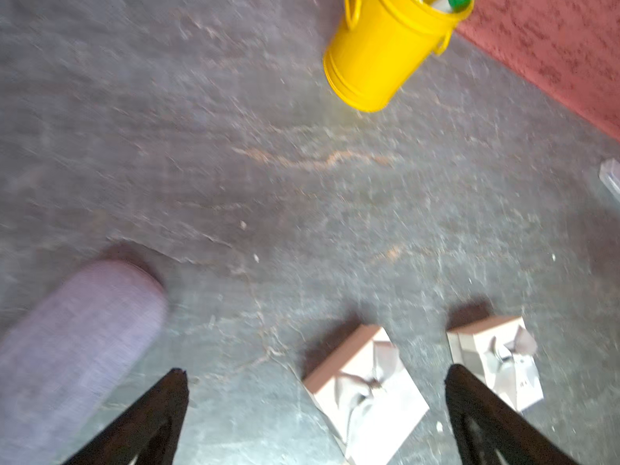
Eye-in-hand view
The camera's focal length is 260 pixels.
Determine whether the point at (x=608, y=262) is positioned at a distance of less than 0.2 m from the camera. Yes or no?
No
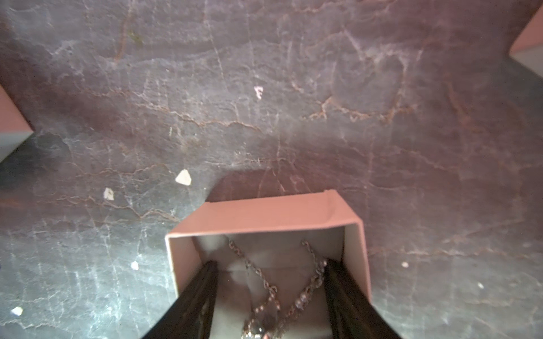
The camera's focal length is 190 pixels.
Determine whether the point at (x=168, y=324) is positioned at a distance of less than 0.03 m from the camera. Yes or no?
No
